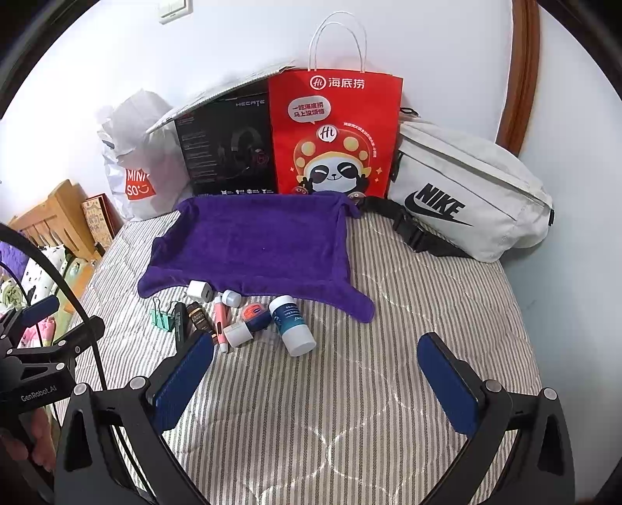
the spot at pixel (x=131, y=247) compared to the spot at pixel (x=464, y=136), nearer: the spot at pixel (x=464, y=136)
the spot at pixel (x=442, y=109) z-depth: 407 mm
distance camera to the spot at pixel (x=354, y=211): 447 mm
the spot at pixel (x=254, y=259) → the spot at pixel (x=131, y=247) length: 326 mm
